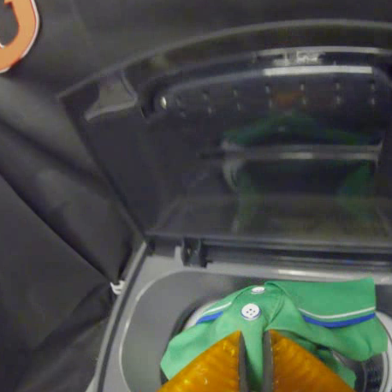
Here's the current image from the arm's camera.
Input: Which one is deeper in the image, the surface at <228, 259> or the lid at <302, 135>?
Output: the surface at <228, 259>
Input: How much distance separates the camera from the surface at <174, 236> (cm)?
Output: 28 centimetres
Input: Tell me if the surface at <63, 191> is farther away than the surface at <163, 224>.
Output: yes
Input: between the surface at <117, 352> and the surface at <260, 31> which is further from camera
Output: the surface at <117, 352>
